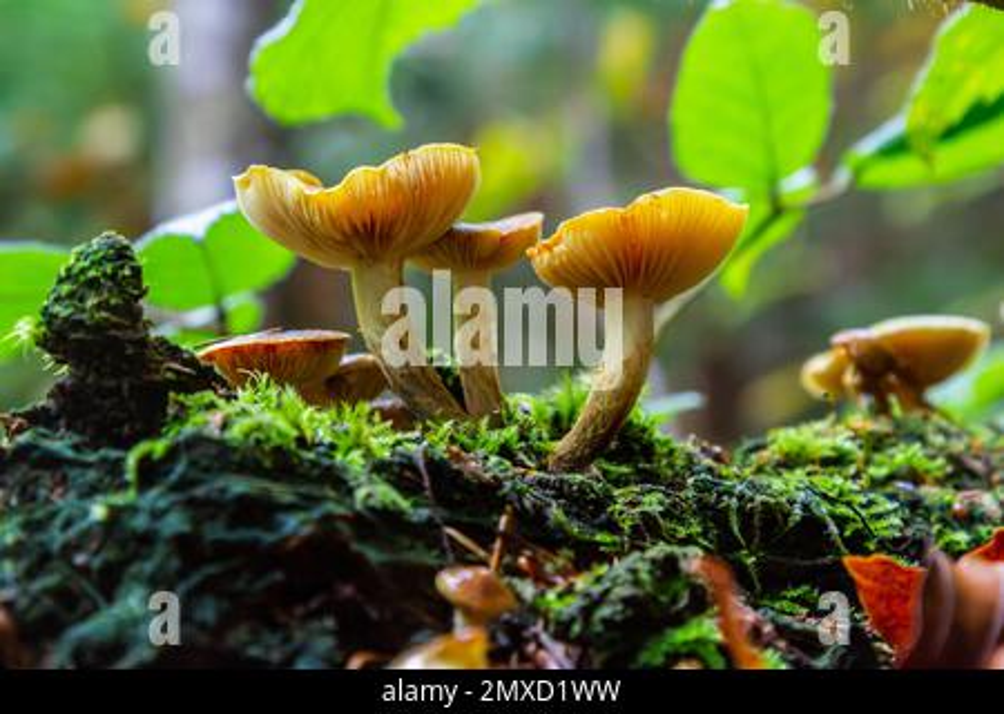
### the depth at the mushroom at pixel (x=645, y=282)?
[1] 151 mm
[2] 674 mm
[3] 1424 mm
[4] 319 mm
[4] 319 mm

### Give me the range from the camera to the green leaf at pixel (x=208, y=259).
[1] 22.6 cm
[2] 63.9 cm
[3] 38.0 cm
[3] 38.0 cm

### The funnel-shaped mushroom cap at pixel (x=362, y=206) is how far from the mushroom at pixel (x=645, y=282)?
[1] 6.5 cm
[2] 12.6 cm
[1] 6.5 cm

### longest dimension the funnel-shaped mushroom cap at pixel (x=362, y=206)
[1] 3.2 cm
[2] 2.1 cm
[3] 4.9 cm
[3] 4.9 cm

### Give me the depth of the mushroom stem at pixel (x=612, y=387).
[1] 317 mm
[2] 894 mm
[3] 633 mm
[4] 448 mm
[1] 317 mm

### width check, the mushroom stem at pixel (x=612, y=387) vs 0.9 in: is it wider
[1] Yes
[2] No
[2] No

